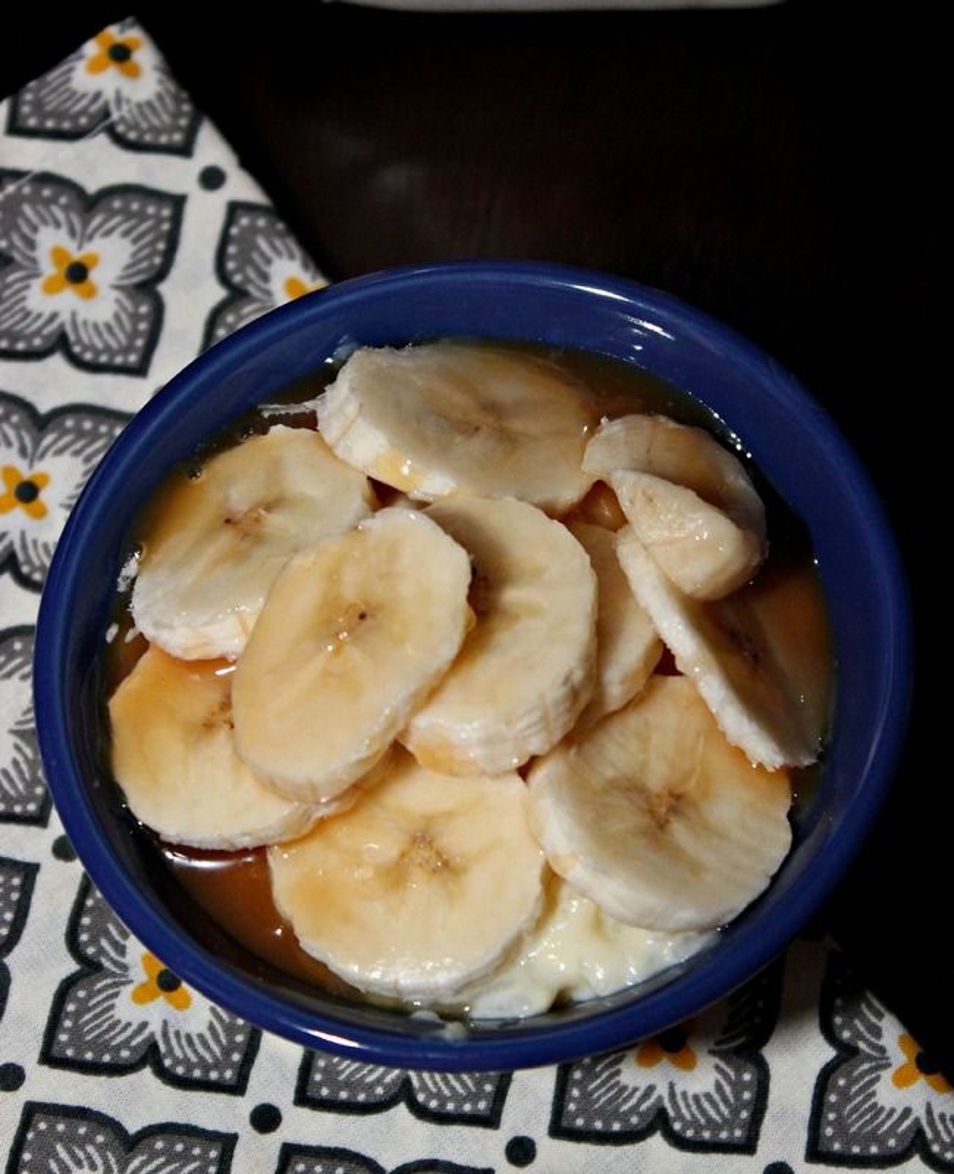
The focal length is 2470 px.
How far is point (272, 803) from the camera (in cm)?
31.5
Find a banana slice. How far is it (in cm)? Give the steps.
Position in the image: (350, 650)
Edges: (267, 779), (432, 521)
Apparent size = √((432 - 267)² + (779 - 521)²) = 306 px
Physical size ≈ 3.8 cm
Distance from the camera = focal length × physical size / apparent size = 2470 × 3.8 / 306 = 30.7 cm
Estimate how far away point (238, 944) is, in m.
0.322
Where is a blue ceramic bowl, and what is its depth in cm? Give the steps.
Position in the image: (493, 316)
Edges: (41, 750), (887, 527)
Apparent size = √((887 - 41)² + (750 - 527)²) = 875 px
Physical size ≈ 11.6 cm
Distance from the camera = focal length × physical size / apparent size = 2470 × 11.6 / 875 = 32.7 cm
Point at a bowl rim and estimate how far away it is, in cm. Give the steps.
Position in the image: (439, 1042)
Edges: (46, 760), (909, 649)
Apparent size = √((909 - 46)² + (760 - 649)²) = 870 px
Physical size ≈ 11.0 cm
Distance from the camera = focal length × physical size / apparent size = 2470 × 11.0 / 870 = 31.2 cm
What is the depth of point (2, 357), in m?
0.379
